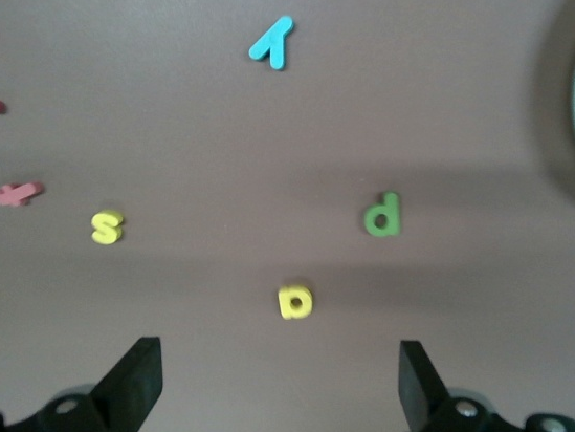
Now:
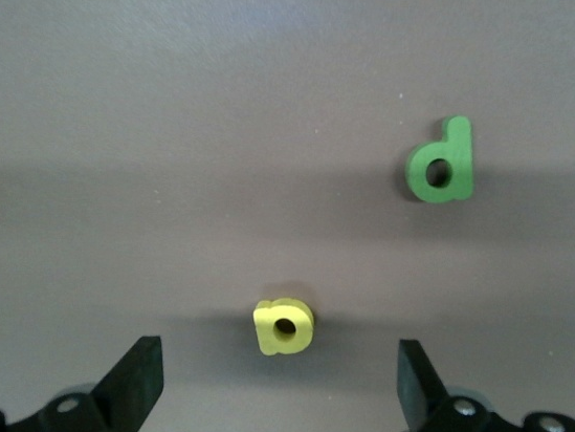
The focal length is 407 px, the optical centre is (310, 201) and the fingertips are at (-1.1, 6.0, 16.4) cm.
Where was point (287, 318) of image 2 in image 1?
[297, 297]
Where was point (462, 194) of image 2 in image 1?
[394, 232]
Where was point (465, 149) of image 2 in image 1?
[395, 210]
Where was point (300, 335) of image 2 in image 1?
[305, 307]
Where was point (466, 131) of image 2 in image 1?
[396, 201]
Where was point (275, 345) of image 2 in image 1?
[291, 313]
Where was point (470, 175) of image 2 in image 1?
[398, 223]
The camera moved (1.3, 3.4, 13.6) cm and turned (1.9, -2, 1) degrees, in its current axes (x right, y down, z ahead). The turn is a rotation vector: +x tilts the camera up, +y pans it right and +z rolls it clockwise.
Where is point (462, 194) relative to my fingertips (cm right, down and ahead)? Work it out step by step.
Same point in image 1: (394, 232)
Lens distortion: small
With the camera's turn undone = (394, 232) rotated by (-1.9, 2, -1) degrees = (410, 244)
Parallax in x = 410 - 462 = -52 px
Pixels from centre = 410 - 310 = 100 px
Depth = (focal length * move right - pixels from centre * move ahead) / parallax = (407 * 1.3 - 100 * 13.6) / (-52) = (529.1 - 1360) / (-52) = -830.9 / (-52) = 16.0 cm
Right of the camera = (x - centre x) * depth / focal length = (462 - 310) * 16.0 / 407 = 6.0 cm
Down from the camera = (y - centre y) * depth / focal length = (194 - 201) * 16.0 / 407 = -0.3 cm
From the fingertips = (right, down, depth) - fingertips = (6.0, -0.3, 16.0) - (-1.1, 6.0, 16.4) = (7.1, -6.3, -0.4) cm
Between the fingers? no
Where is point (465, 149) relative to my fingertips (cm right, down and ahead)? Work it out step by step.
Same point in image 1: (395, 210)
Lens distortion: small
With the camera's turn undone = (395, 210) rotated by (-1.9, 2, -1) degrees = (410, 222)
Parallax in y = 222 - 149 = 73 px
Pixels from centre = 222 - 201 = 21 px
Depth = (focal length * move down - pixels from centre * move ahead) / parallax = (407 * 3.4 - 21 * 13.6) / 73 = (1383.8 - 285.6) / 73 = 1098.2 / 73 = 15.0 cm
Right of the camera = (x - centre x) * depth / focal length = (465 - 310) * 15.0 / 407 = 5.7 cm
Down from the camera = (y - centre y) * depth / focal length = (149 - 201) * 15.0 / 407 = -1.9 cm
From the fingertips = (right, down, depth) - fingertips = (5.7, -1.9, 15.0) - (-1.1, 6.0, 16.4) = (6.8, -7.9, -1.4) cm
Between the fingers? no
